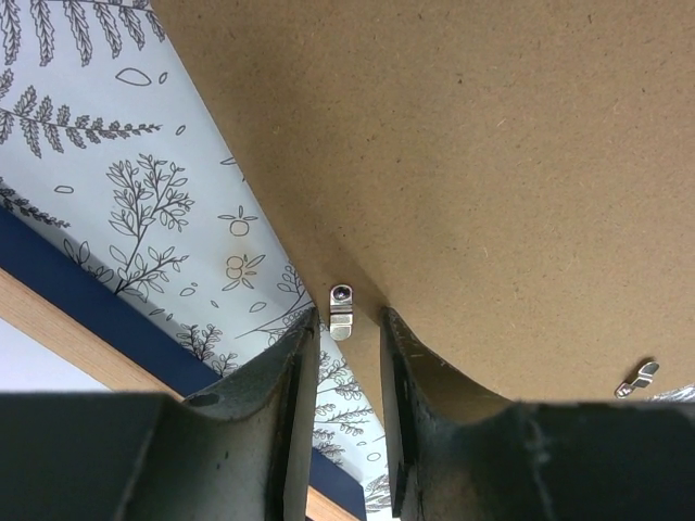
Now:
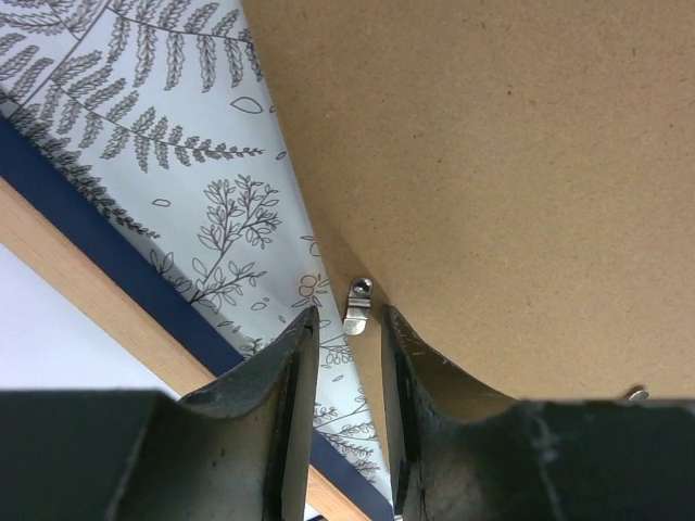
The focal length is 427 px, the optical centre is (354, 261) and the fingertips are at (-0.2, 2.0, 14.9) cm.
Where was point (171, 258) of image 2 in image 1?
[86, 248]
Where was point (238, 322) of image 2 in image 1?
[169, 310]
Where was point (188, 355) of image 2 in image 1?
[107, 346]
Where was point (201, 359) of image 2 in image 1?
[123, 350]
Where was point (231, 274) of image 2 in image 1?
[153, 260]
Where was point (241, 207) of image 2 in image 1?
[149, 189]
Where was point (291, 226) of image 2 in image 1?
[206, 206]
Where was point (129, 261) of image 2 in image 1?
[38, 252]
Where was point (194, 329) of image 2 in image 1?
[119, 319]
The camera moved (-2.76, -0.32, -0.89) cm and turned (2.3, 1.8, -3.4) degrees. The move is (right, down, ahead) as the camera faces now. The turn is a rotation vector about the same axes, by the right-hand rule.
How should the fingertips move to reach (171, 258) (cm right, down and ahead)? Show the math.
Match in image 1: (86, 248)
Lens distortion: small
With the camera's turn undone = (86, 248) rotated by (-2.3, -1.8, 3.4) degrees = (68, 248)
Shift in x = 68 − 171 = -103 px
Pixels from centre = 68 − 354 = -286 px
Depth = (focal length × move right − pixels from centre × move ahead) / shift = (427 × (-2.76) − (-286) × (-0.89)) / (-103) = (-1178.52 − 254.54) / (-103) = -1433.06 / (-103) = 13.9 cm
Right of the camera = (x − centre x) × depth / focal length = (171 − 354) × 13.9 / 427 = -6.0 cm
Down from the camera = (y − centre y) × depth / focal length = (258 − 261) × 13.9 / 427 = -0.1 cm
Offset = (right, down, depth) − fingertips = (-6.0, -0.1, 13.9) − (-0.2, 2.0, 14.9) = (-5.8, -2.1, -1.0) cm
Is that point where the fingertips would close? no
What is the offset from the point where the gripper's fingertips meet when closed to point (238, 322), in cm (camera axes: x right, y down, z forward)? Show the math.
Match in image 1: (169, 310)
Lens distortion: small
With the camera's turn undone = (169, 310) rotated by (-2.3, -1.8, 3.4) degrees = (149, 317)
Shift in x = 149 − 238 = -89 px
Pixels from centre = 149 − 354 = -205 px
Depth = (focal length × move right − pixels from centre × move ahead) / shift = (427 × (-2.76) − (-205) × (-0.89)) / (-89) = (-1178.52 − 182.45) / (-89) = -1360.97 / (-89) = 15.3 cm
Right of the camera = (x − centre x) × depth / focal length = (238 − 354) × 15.3 / 427 = -4.2 cm
Down from the camera = (y − centre y) × depth / focal length = (322 − 261) × 15.3 / 427 = 2.2 cm
Offset = (right, down, depth) − fingertips = (-4.2, 2.2, 15.3) − (-0.2, 2.0, 14.9) = (-4.0, 0.2, 0.4) cm
Is that point where the fingertips would close? maybe
